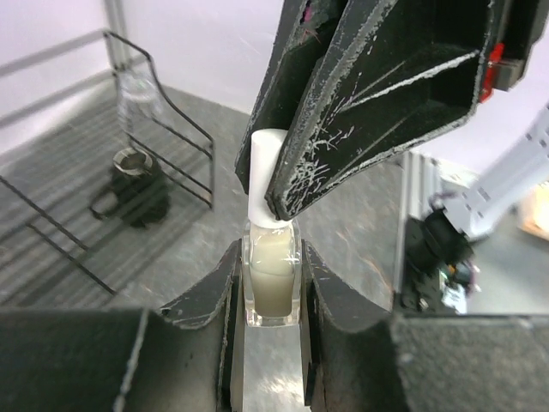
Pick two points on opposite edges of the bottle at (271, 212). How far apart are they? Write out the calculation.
True span ≈ 7.0 cm
Endpoints: (271, 129), (271, 326)
Span in pixels = 326 - 129 = 197 px
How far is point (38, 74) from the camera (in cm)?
61.6
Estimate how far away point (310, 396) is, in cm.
9.4
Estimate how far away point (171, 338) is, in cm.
4.3
